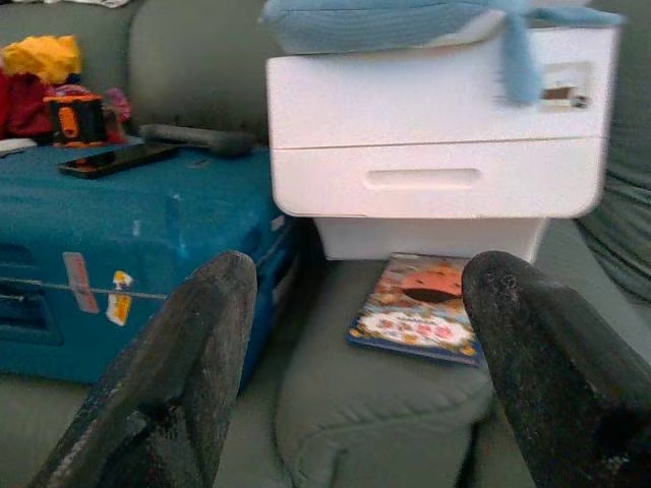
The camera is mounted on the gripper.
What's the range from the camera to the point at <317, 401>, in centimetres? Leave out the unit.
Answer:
44.0
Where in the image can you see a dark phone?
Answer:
<106, 159>
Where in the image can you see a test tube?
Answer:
not in frame
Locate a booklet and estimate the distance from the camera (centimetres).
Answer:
<421, 309>, 48.0 centimeters
